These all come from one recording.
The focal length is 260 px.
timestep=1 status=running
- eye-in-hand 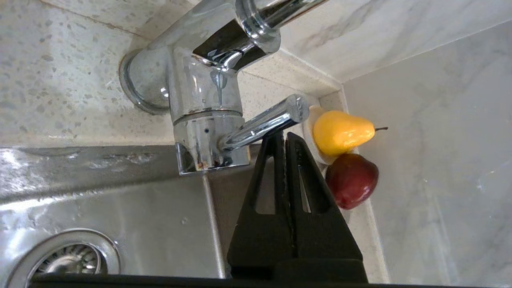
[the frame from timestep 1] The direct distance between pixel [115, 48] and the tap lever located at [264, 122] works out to 5.2 inches.
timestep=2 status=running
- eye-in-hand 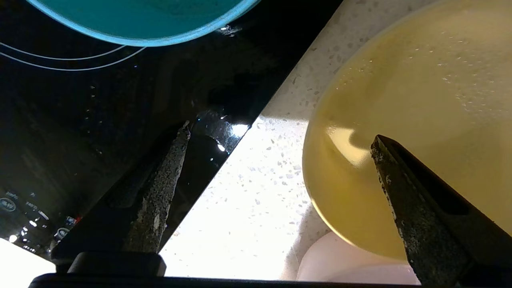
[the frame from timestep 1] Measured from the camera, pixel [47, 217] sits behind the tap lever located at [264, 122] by 7.0 inches.
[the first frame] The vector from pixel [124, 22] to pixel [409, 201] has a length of 17.5 inches.
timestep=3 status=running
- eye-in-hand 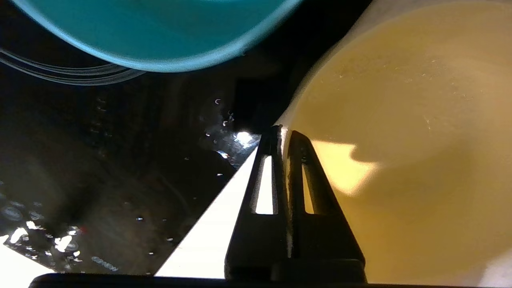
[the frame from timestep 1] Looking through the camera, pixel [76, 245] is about 12.3 inches away.
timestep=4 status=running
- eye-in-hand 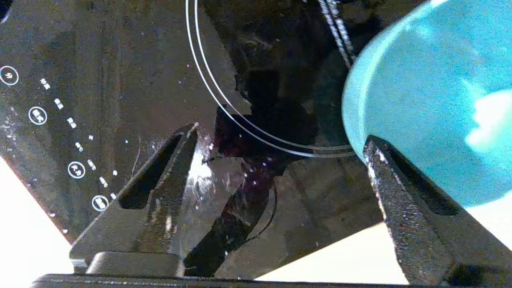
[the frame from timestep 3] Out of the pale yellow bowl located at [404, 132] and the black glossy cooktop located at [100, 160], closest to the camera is the pale yellow bowl.
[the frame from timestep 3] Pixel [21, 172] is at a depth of 6.9 inches.
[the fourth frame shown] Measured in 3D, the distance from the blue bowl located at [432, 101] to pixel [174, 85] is 7.0 inches.
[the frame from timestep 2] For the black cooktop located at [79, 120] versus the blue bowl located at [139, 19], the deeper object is the black cooktop.
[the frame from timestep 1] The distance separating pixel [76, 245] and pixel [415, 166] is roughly 19.2 inches.
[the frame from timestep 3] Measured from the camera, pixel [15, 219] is 7.7 inches away.
